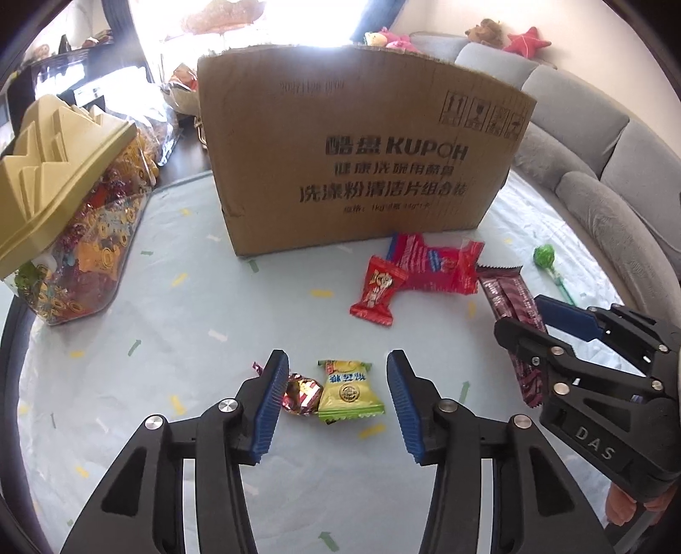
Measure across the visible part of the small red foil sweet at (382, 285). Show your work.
Physical size ≈ 4.2 cm
Edge pixels: (369, 320), (392, 263)
Size in pixels = √((392 − 369)² + (320 − 263)²) = 61 px
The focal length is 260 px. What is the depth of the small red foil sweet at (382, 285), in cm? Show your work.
Distance = focal length × physical size ÷ size in pixels = 260 × 4.2 ÷ 61 = 17.9 cm
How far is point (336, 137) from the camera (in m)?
0.130
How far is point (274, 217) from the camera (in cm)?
16.9
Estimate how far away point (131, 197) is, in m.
0.203
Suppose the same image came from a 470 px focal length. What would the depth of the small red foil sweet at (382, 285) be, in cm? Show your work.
Distance = focal length × physical size ÷ size in pixels = 470 × 4.2 ÷ 61 = 32.4 cm
